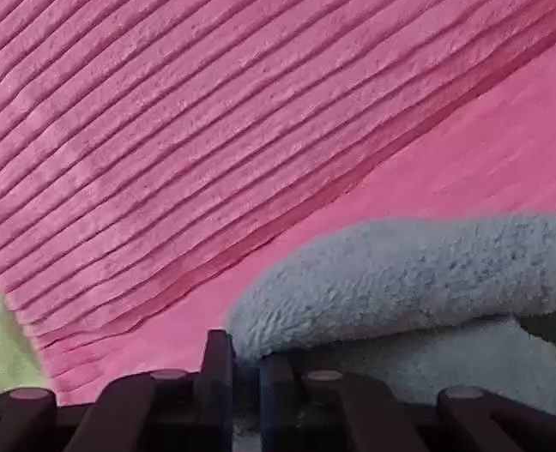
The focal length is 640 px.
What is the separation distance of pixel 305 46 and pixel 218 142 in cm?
9.5

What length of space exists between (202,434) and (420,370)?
0.167 ft

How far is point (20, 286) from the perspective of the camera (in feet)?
1.799

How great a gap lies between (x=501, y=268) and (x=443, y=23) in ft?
1.078

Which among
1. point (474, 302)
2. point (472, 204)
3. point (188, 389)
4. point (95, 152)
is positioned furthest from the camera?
point (95, 152)

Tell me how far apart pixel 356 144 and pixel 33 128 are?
0.257 meters

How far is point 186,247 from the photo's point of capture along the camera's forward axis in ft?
1.644

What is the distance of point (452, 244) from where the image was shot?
0.418 ft

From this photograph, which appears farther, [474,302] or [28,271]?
[28,271]

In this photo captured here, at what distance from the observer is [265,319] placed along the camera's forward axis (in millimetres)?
126

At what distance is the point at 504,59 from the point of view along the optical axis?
420mm

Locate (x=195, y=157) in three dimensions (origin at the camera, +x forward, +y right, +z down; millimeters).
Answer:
(472, -61, -51)

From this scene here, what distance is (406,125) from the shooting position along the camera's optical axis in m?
0.449

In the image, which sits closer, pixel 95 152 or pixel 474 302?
pixel 474 302

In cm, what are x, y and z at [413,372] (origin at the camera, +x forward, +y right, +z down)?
(12.5, 2.7, 3.0)

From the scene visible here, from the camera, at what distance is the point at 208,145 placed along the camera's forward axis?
18.39 inches

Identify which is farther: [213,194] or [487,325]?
[213,194]

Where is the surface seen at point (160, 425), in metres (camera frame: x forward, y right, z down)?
(0.093, -0.018, 0.031)

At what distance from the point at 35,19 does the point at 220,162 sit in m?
0.186

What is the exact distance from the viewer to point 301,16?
42.9 cm

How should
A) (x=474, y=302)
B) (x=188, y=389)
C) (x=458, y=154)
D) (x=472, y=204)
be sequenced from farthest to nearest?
(x=458, y=154) > (x=472, y=204) > (x=474, y=302) > (x=188, y=389)

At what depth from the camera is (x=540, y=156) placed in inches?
12.67

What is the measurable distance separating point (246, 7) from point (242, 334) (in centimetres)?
35.2
